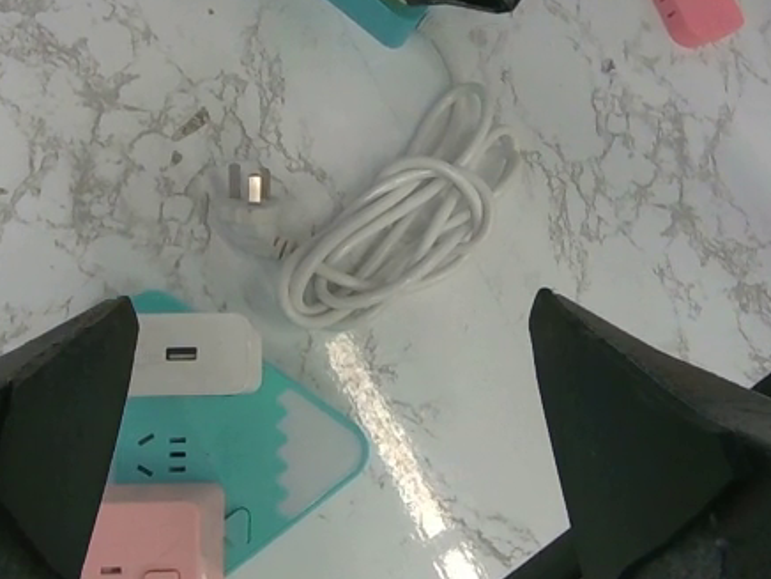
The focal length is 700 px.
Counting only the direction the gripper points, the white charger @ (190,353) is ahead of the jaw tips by 2.1 inches.
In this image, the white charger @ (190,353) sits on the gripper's left.
